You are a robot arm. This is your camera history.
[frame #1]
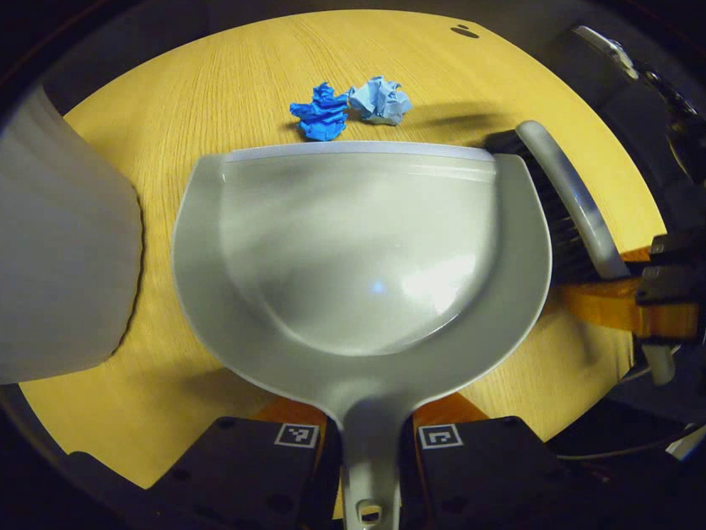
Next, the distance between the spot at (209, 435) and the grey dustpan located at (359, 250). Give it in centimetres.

The distance is about 11.6 cm.

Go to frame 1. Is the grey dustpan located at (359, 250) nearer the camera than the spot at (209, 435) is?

No.

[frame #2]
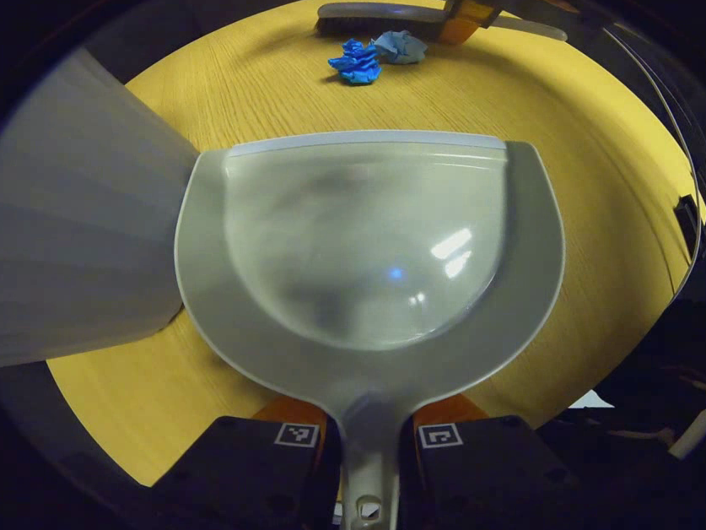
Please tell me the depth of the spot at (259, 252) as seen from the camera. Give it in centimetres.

About 13.9 cm from the camera.

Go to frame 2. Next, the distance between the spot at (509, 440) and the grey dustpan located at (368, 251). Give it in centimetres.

approx 11.3 cm

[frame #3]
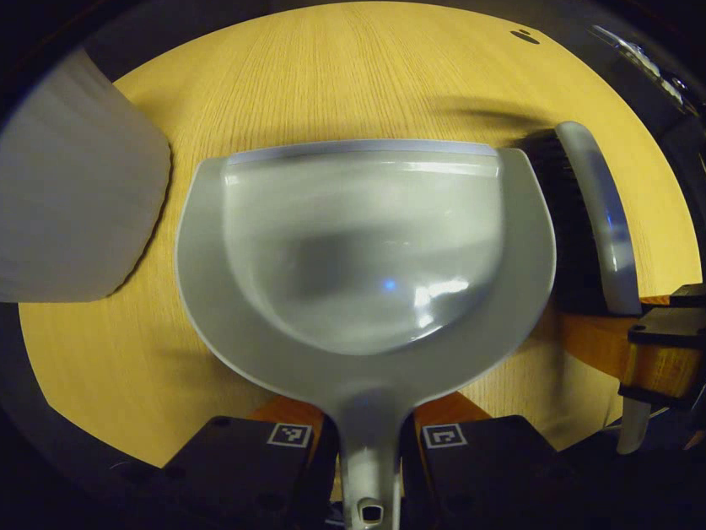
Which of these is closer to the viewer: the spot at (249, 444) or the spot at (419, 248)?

The spot at (249, 444) is nearer the lens.

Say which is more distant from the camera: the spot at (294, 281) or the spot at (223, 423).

It's the spot at (294, 281).

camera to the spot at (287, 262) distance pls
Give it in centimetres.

The depth is 13.6 cm.

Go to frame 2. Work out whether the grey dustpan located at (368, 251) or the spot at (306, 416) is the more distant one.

That's the grey dustpan located at (368, 251).

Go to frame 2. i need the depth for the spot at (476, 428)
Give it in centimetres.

It's about 6.7 cm away.

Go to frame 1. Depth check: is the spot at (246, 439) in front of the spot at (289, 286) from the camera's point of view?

Yes.

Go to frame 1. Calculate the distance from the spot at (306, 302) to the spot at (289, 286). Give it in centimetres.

approx 1.3 cm

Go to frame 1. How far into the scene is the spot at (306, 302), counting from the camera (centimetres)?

13.5 cm.

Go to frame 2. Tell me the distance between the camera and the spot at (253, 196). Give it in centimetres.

I'd estimate 13.9 cm.

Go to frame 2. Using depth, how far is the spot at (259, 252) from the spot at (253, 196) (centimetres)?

About 3.6 cm, straight-line.

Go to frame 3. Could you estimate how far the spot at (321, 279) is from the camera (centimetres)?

The camera is 13.5 cm from the spot at (321, 279).

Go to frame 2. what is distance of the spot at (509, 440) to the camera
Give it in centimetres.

The depth is 5.7 cm.

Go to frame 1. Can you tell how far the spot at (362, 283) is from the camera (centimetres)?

13.5 cm.

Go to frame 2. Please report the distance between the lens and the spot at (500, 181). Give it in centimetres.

13.1 cm from the camera.

